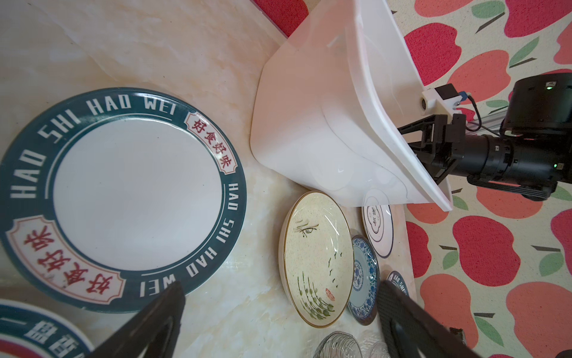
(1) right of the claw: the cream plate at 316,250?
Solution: Yep
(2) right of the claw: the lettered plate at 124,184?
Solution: Nope
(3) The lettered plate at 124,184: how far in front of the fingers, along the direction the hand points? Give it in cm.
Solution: 9.0 cm
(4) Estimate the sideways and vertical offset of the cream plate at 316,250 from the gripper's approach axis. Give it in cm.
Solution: 5.7 cm to the right, 16.3 cm down
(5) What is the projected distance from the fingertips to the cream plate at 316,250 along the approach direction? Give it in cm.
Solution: 17.9 cm
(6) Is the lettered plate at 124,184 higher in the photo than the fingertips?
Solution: Yep
